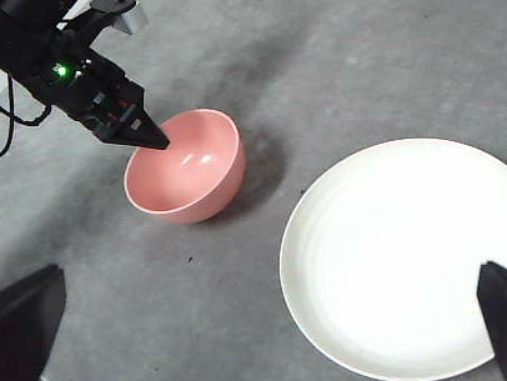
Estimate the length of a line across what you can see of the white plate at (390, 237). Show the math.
Real size ≈ 19.9 cm
Opposite edges: (333, 359), (490, 155)
Apparent size = √((490 - 333)² + (359 - 155)²) = 257 px
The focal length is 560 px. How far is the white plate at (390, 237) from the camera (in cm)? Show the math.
Depth = focal length · real size / apparent size = 560 · 19.9 / 257 = 43.4 cm
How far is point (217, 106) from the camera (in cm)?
64.4
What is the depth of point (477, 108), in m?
0.506
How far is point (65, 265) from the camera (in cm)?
58.6
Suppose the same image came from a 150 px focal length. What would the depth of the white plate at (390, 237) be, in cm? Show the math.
Depth = focal length · real size / apparent size = 150 · 19.9 / 257 = 11.6 cm
